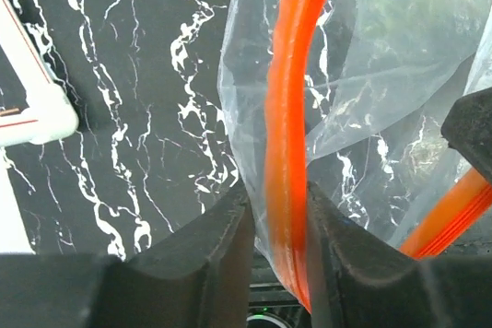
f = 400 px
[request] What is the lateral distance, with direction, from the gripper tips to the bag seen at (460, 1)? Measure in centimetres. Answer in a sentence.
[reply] Measured left/right from the fingertips, the bag seen at (460, 1) sits 13.3 cm right.
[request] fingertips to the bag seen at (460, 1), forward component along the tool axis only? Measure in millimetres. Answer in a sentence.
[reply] The forward distance from the fingertips along the approach axis to the bag seen at (460, 1) is 184 mm.
